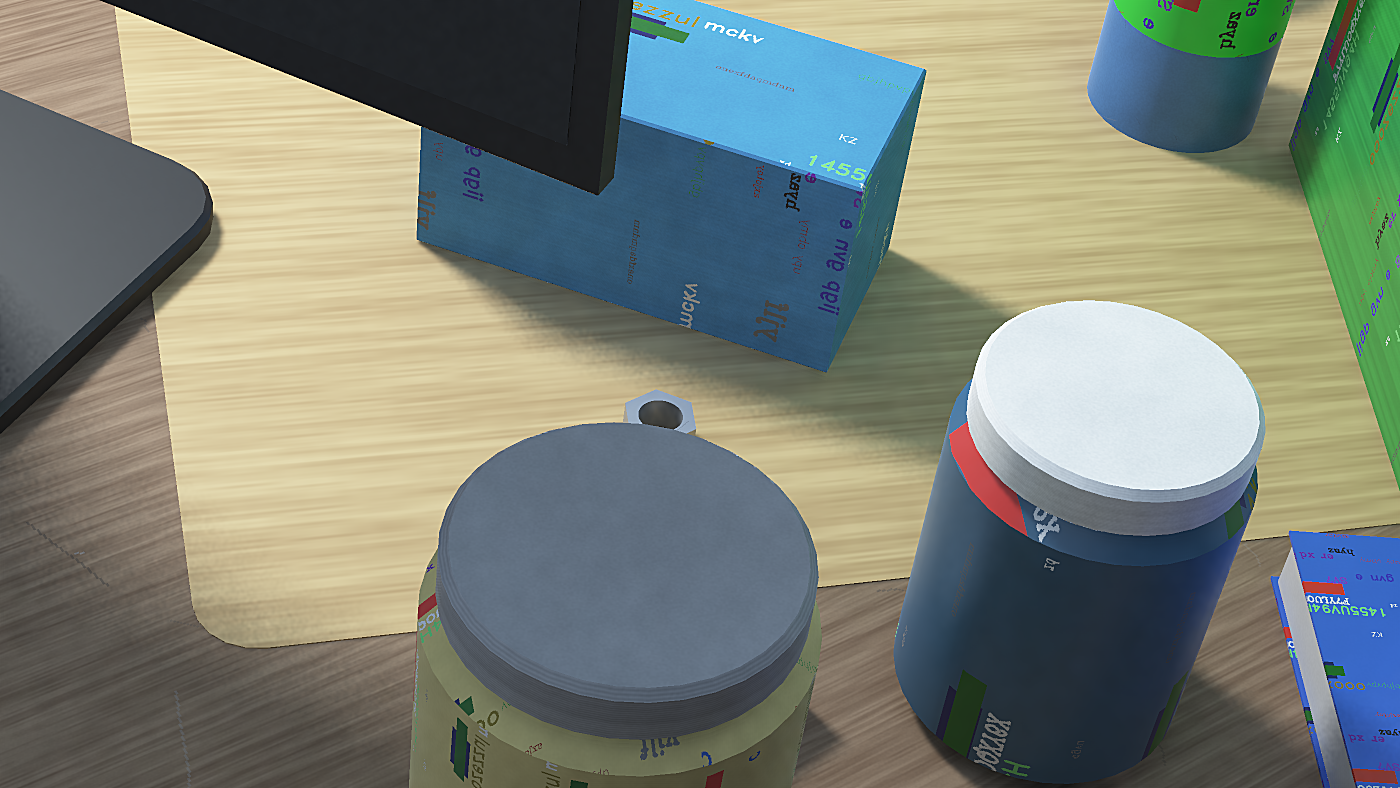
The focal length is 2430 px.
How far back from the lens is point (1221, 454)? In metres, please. 0.566 metres
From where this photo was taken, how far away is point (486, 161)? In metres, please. 0.725 metres
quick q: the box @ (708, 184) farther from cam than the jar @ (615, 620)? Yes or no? yes
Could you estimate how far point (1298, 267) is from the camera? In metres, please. 0.796 metres
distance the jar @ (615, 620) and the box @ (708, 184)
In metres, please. 0.254 metres
